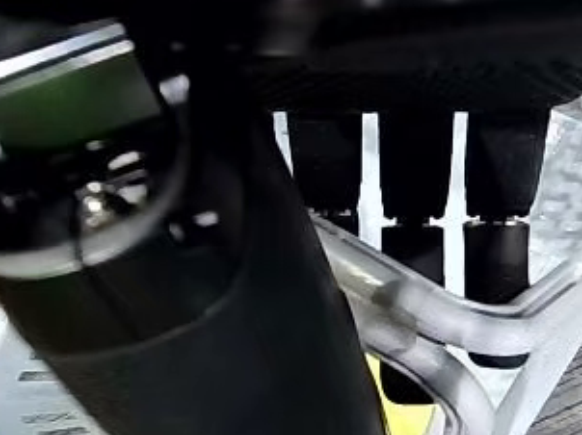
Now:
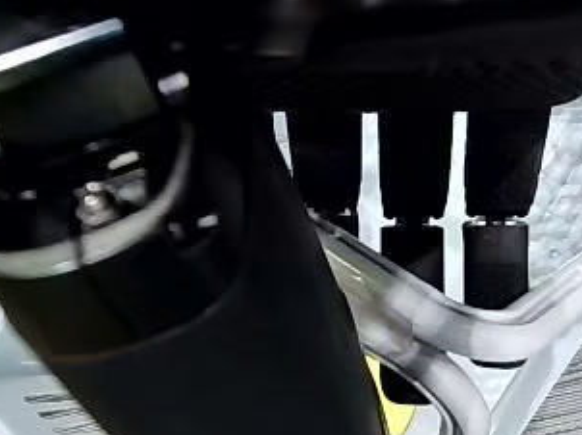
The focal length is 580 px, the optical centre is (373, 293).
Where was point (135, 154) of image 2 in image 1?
on the gripper
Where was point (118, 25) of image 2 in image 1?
on the gripper
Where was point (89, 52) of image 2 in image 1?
on the gripper
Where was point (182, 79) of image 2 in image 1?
on the gripper
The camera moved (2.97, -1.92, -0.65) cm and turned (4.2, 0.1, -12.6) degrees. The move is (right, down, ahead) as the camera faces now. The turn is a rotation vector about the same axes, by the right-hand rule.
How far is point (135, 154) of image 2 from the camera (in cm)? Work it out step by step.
In image 1: it moves with the camera, so can't triangulate
Estimated depth ≈ 5.5 cm
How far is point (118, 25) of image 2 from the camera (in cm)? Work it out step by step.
In image 1: it moves with the camera, so can't triangulate
Estimated depth ≈ 5.1 cm
